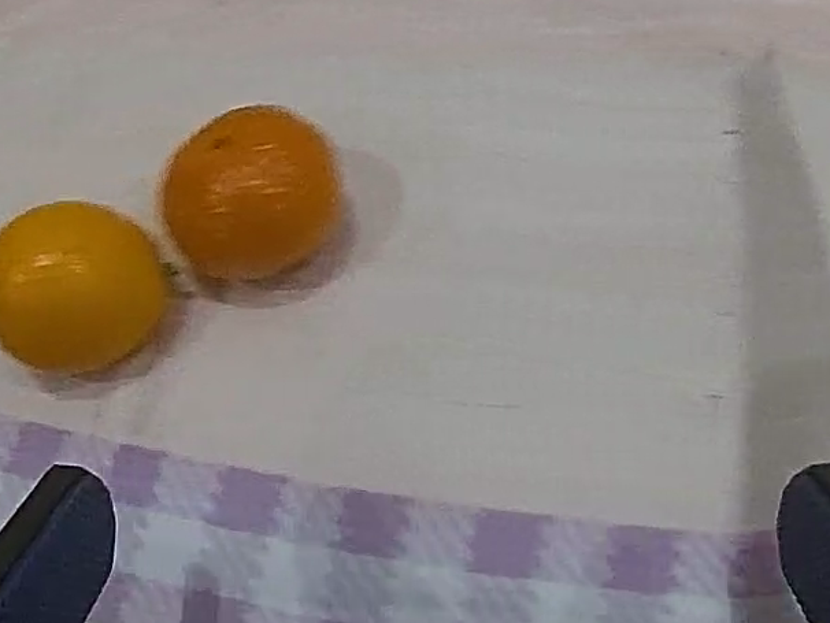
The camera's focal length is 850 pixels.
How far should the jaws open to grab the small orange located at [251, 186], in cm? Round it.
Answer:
4 cm.
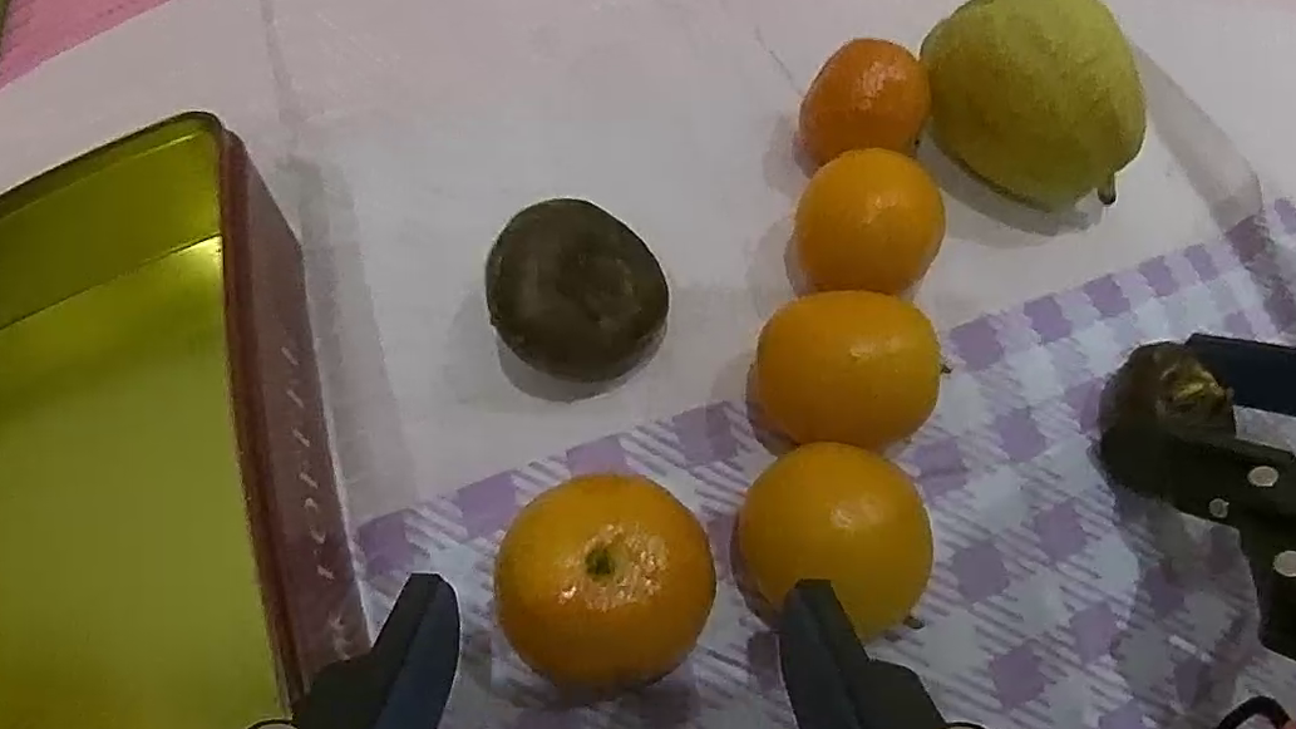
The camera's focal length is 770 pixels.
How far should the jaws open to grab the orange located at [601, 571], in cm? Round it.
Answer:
4 cm.
